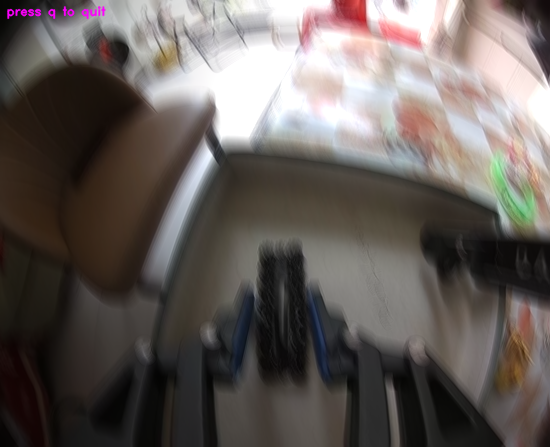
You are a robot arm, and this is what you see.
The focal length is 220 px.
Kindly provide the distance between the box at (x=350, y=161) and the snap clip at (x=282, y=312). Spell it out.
four inches
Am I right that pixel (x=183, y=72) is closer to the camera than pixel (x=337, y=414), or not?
no
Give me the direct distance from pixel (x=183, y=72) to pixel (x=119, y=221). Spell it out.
sixty-six inches
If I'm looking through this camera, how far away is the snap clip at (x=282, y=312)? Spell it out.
five inches
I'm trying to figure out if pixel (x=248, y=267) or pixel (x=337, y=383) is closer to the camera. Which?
pixel (x=337, y=383)
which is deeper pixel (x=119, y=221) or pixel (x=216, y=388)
pixel (x=119, y=221)
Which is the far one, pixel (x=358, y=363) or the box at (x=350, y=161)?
the box at (x=350, y=161)
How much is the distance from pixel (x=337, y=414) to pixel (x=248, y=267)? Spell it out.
four inches
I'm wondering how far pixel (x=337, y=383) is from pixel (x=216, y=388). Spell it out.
four inches
